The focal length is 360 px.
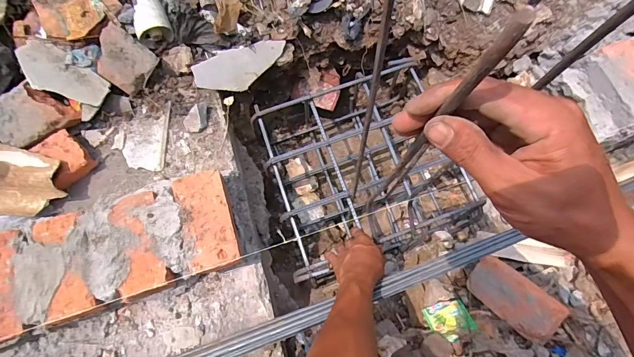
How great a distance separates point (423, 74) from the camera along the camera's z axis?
36.57 inches

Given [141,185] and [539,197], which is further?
[141,185]

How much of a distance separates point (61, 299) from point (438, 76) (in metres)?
0.87

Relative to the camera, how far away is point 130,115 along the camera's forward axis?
0.68 metres

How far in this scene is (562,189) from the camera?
7.70 inches

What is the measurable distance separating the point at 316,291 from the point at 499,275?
36.5cm

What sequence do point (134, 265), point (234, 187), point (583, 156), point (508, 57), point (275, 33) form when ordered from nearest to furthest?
point (583, 156) < point (134, 265) < point (234, 187) < point (275, 33) < point (508, 57)

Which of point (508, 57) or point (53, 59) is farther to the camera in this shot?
point (508, 57)

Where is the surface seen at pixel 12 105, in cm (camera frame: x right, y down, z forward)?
(-51.4, -12.4, 60.2)

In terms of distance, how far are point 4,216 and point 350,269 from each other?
59.0 cm

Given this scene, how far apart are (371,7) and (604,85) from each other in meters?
0.47

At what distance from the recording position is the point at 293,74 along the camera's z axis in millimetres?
827

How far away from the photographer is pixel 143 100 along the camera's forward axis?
0.68m

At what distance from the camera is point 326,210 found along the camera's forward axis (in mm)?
922

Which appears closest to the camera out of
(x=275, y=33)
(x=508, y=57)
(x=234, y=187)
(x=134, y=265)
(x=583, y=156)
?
(x=583, y=156)

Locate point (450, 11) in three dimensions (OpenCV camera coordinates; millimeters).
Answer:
(288, -360, 768)

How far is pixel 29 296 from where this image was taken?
0.51 meters

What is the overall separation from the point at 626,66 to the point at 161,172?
0.88 meters

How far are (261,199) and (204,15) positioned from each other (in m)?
0.38

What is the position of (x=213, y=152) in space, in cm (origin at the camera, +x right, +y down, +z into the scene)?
(-19.5, -4.8, 67.0)

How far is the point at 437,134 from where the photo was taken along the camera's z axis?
0.22 metres

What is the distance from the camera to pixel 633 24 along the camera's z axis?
2.506 ft

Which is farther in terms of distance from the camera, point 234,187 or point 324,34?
point 324,34
